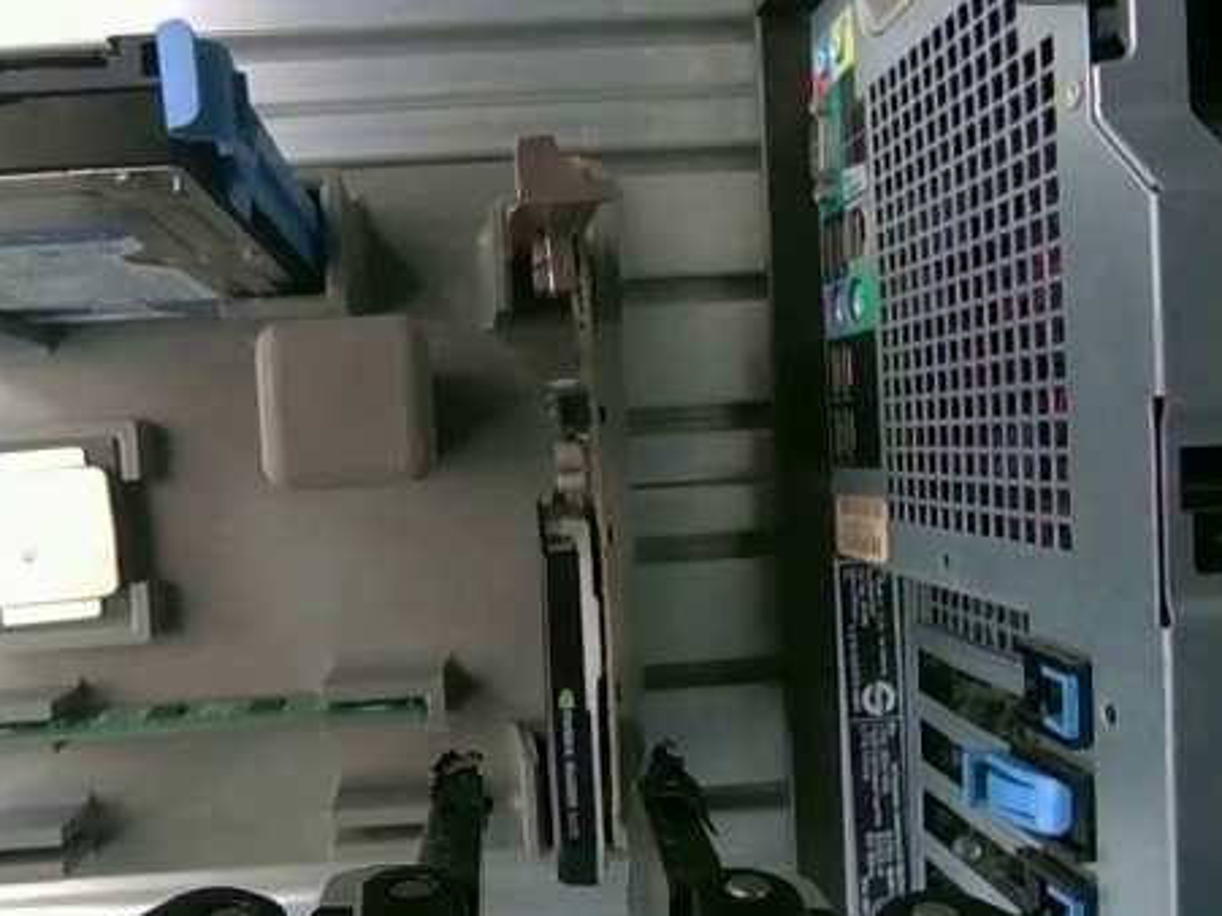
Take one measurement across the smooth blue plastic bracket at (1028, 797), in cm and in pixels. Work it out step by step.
True size: about 2.3 cm
Opposite edges: (962, 769), (1072, 816)
Size in pixels = sqrt((1072 - 962)^2 + (816 - 769)^2) = 120 px
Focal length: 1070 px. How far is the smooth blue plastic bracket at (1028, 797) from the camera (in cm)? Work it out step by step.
Distance = focal length * true size / size in pixels = 1070 * 2.3 / 120 = 20.5 cm
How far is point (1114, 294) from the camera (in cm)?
17.2
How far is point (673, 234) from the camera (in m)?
0.328
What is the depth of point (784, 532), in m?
0.320
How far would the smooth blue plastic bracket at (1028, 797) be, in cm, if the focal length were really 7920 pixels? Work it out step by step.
Distance = focal length * true size / size in pixels = 7920 * 2.3 / 120 = 151.8 cm
